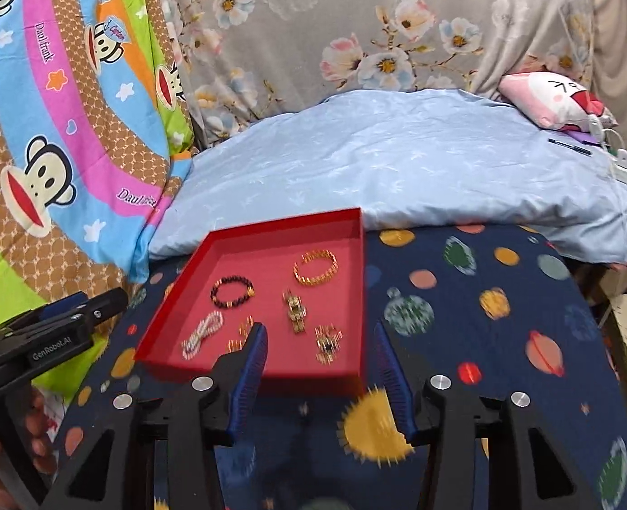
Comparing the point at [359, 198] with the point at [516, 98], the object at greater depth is the point at [516, 98].
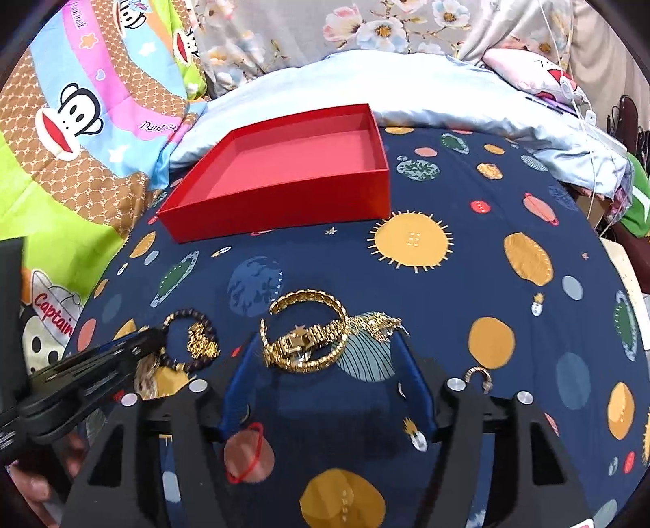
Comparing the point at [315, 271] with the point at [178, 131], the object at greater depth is the point at [178, 131].
